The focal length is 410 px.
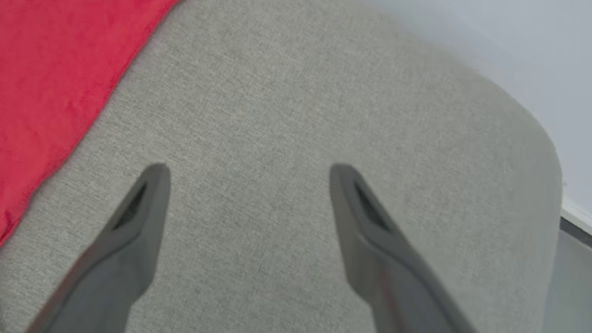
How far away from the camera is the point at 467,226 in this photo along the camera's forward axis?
0.350 metres

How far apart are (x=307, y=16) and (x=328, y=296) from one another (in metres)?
0.222

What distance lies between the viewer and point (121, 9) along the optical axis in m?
0.271

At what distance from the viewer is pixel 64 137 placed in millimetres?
238

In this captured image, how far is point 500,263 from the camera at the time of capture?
357mm

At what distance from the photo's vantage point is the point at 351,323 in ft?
0.951

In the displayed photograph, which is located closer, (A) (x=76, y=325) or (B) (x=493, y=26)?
(A) (x=76, y=325)

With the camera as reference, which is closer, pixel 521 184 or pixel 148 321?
pixel 148 321

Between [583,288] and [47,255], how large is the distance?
3.300 ft

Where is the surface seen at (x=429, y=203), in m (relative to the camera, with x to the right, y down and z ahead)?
(0.105, 0.029, 0.339)

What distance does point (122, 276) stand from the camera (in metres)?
0.078

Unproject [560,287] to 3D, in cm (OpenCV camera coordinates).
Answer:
(51.9, 23.8, 86.0)

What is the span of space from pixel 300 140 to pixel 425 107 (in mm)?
128

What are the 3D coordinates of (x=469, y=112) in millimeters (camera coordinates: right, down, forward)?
(157, -50, 389)

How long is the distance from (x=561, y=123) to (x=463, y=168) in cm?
33.8

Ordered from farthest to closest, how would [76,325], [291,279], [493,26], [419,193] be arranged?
1. [493,26]
2. [419,193]
3. [291,279]
4. [76,325]

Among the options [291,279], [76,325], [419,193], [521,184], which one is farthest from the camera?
[521,184]

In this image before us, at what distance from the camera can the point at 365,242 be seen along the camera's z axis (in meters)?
0.085

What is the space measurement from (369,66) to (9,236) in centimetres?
29.3

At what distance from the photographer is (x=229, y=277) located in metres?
0.263

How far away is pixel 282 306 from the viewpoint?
0.273 m

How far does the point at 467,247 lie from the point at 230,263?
0.196 meters

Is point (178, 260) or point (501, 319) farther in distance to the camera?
point (501, 319)
